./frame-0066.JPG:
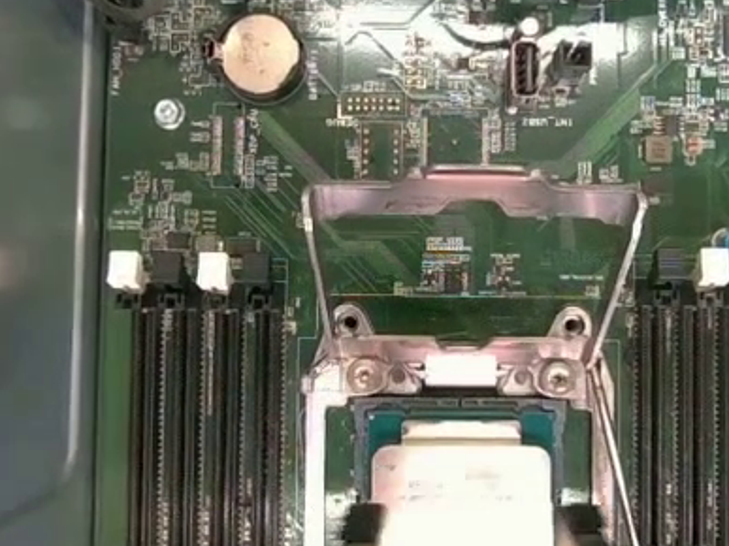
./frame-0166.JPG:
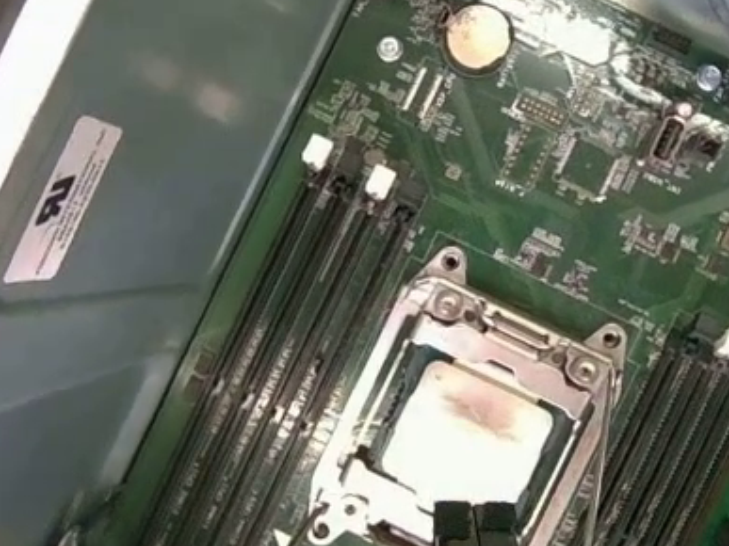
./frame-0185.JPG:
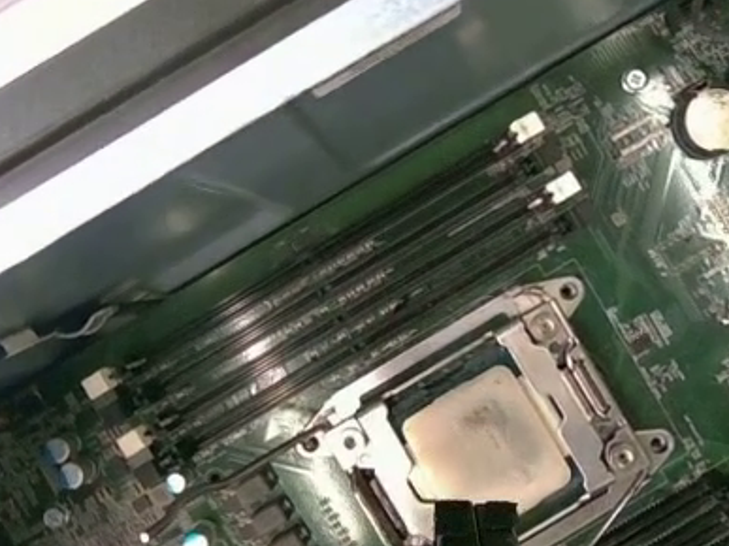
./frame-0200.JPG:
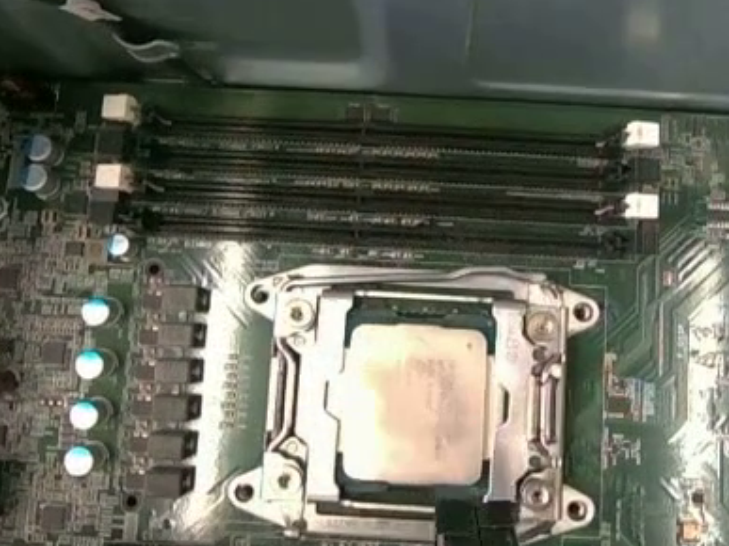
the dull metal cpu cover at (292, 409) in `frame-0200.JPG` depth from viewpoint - 21.3 cm
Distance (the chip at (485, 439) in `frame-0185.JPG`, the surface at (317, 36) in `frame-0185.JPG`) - 16.5 cm
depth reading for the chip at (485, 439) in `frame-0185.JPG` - 22.6 cm
